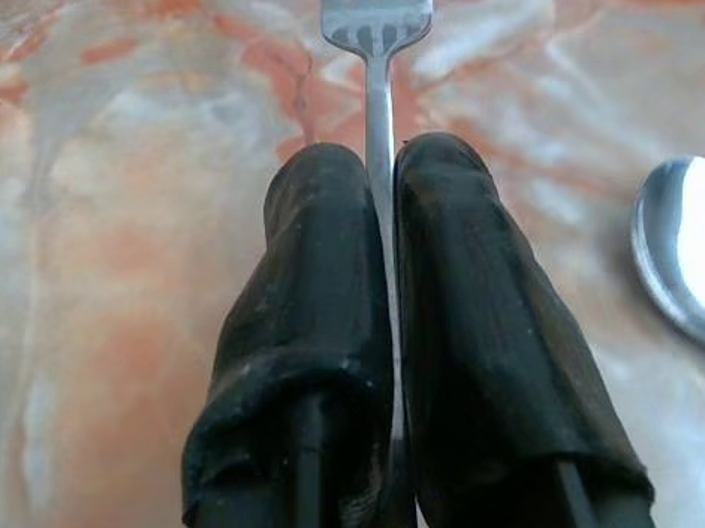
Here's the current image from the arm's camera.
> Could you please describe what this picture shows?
Two black gripper fingers are closed around the handle of a metal fork above a marbled surface, with part of a shiny, rounded metal object at the right edge.
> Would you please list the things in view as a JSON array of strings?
["fork", "black gripper fingers", "rounded shiny metal object", "marbled surface"]
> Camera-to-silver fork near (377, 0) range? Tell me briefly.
Roughly 4.9 inches from the viewpoint.
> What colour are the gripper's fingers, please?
The gripper's fingers are black.
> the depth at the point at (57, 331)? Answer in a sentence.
I'd say 6.1 inches.
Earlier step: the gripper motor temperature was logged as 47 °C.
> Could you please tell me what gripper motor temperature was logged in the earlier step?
It was 47 °C.
